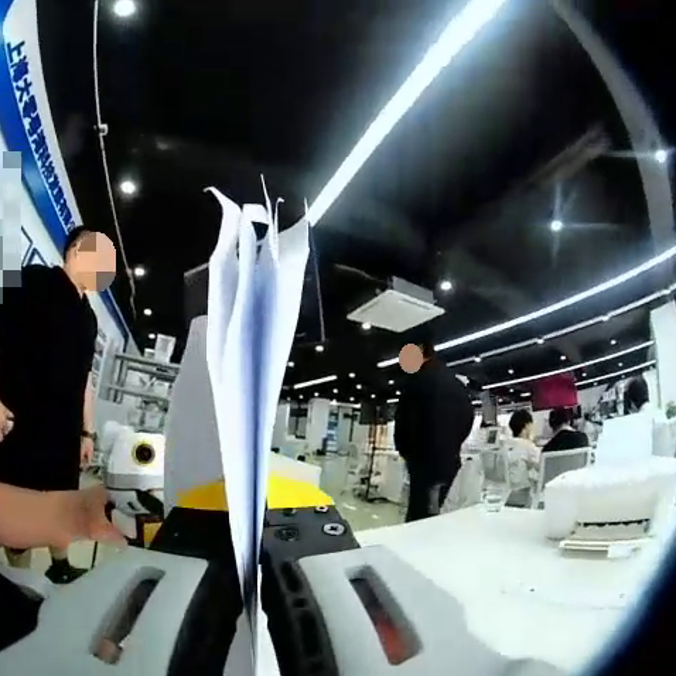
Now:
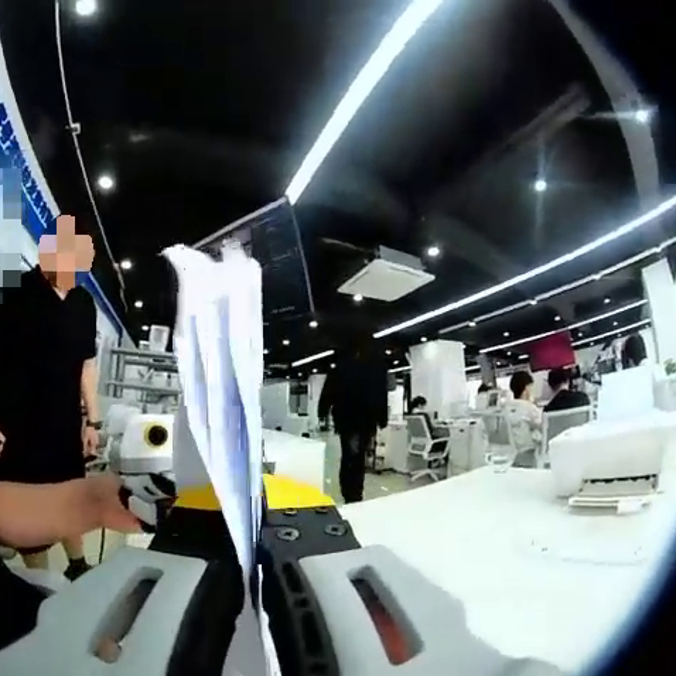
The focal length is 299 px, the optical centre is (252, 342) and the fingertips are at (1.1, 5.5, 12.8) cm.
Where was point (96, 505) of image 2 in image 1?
[84, 514]
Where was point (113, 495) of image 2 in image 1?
[100, 507]
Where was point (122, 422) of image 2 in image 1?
[112, 439]
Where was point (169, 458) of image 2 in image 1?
[157, 475]
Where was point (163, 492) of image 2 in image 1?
[146, 509]
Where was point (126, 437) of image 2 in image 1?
[114, 454]
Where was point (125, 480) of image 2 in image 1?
[111, 494]
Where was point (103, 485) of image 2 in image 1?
[92, 496]
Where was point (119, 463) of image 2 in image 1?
[107, 477]
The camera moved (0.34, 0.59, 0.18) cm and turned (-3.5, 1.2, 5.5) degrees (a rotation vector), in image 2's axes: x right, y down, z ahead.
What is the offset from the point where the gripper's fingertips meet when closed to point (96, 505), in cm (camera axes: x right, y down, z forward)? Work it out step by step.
Same point in image 1: (84, 514)
Lens distortion: too large to triangulate
Depth by eye: about 26.1 cm
Right of the camera: about -17.2 cm
Down from the camera: about 18.0 cm
Offset = (right, down, depth) - fingertips = (-17.2, 18.0, 26.1) - (1.1, 5.5, 12.8) = (-18.3, 12.5, 13.3) cm
Would the fingertips close on that exact spot? no
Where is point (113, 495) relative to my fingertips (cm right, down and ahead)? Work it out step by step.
Same point in image 1: (100, 507)
Lens distortion: too large to triangulate
Depth by eye: about 25.0 cm
Right of the camera: about -14.0 cm
Down from the camera: about 15.5 cm
Offset = (right, down, depth) - fingertips = (-14.0, 15.5, 25.0) - (1.1, 5.5, 12.8) = (-15.1, 10.0, 12.2) cm
Would the fingertips close on that exact spot? no
